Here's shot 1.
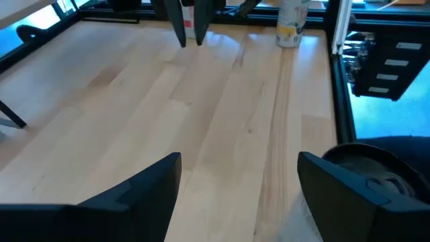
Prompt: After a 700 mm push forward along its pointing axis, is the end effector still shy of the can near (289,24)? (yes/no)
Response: No

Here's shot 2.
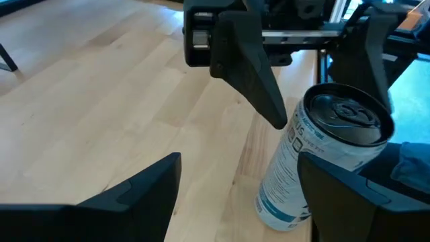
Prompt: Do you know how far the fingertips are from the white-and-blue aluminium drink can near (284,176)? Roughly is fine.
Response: About 81 mm straight-line.

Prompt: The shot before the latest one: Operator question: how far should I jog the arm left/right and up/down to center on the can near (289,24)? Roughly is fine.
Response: Just 140 mm right and 95 mm up.

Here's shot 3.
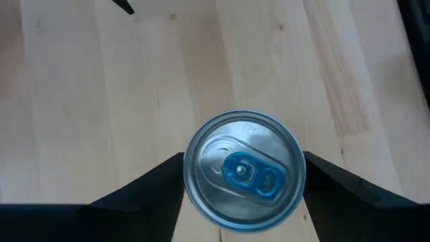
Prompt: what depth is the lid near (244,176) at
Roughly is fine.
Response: Around 88 mm.

